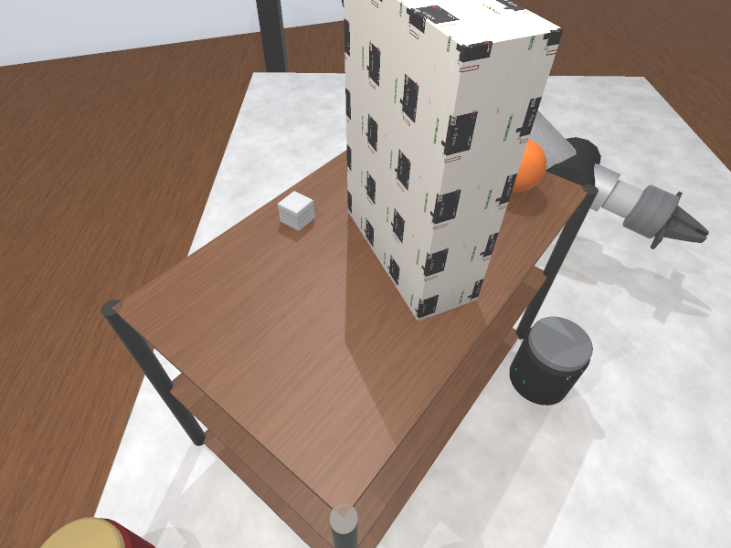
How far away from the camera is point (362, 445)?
31.1 cm

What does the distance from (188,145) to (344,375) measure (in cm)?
241.0

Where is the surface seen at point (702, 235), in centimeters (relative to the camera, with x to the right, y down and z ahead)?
(51.8, -6.0, 69.3)

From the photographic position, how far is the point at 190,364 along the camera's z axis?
13.80 inches

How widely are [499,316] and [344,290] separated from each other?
0.25 meters

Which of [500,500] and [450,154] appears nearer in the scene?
[450,154]

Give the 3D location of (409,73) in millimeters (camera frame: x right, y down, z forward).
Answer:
(26, -120, 269)

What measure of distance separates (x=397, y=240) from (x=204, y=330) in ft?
0.58

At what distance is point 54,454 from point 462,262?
1508 mm

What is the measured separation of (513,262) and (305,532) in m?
0.39

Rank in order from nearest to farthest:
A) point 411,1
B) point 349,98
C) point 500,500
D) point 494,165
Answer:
point 411,1 → point 494,165 → point 349,98 → point 500,500

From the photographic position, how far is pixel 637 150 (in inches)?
42.53

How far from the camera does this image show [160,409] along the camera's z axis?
2.068 feet

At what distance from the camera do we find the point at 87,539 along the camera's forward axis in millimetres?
417

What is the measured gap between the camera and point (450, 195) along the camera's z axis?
28.4 cm

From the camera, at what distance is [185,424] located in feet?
1.79

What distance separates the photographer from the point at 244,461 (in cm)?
44.1

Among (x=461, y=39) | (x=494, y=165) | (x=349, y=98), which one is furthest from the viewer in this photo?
(x=349, y=98)

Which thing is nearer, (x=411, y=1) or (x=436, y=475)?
(x=411, y=1)

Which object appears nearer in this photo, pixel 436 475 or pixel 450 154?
pixel 450 154

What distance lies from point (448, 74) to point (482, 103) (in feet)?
0.08

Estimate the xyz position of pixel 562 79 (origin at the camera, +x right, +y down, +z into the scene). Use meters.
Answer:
(0.578, -0.570, 1.322)

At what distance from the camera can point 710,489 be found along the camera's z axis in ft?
1.87
